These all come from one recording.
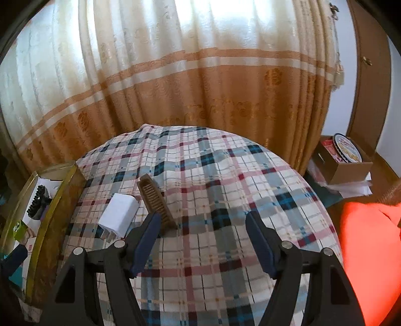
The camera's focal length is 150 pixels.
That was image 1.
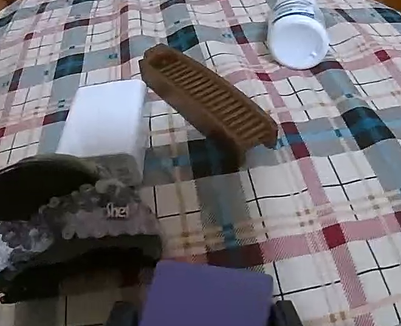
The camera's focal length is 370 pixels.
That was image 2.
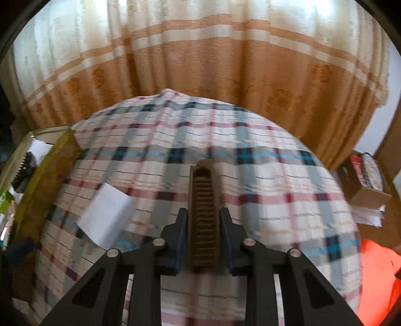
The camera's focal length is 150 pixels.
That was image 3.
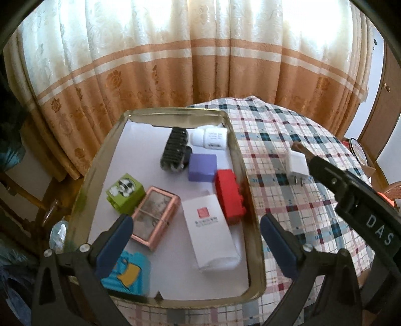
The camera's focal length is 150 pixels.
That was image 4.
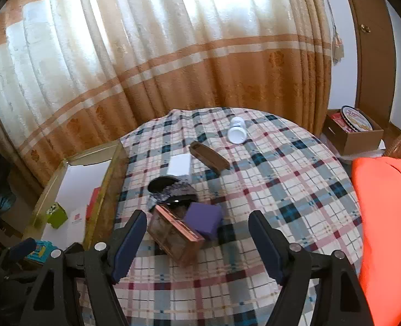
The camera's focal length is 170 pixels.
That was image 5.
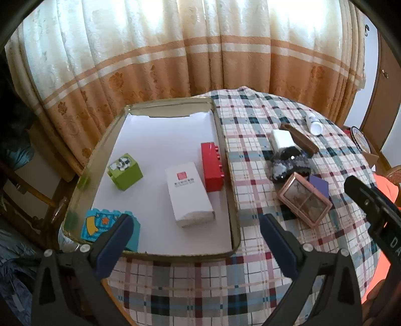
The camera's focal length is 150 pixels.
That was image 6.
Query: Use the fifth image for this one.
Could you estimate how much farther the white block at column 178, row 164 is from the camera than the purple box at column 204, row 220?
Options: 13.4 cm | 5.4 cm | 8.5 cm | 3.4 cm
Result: 8.5 cm
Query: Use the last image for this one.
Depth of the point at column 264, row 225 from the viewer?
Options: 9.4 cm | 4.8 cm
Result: 9.4 cm
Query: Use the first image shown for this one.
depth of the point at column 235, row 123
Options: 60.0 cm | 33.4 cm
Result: 60.0 cm
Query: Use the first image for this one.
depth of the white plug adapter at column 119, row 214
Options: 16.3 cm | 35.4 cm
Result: 16.3 cm
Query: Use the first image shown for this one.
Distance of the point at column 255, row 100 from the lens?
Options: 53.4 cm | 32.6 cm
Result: 53.4 cm
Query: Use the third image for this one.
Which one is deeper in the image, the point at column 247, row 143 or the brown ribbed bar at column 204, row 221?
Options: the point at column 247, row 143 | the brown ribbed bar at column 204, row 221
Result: the point at column 247, row 143
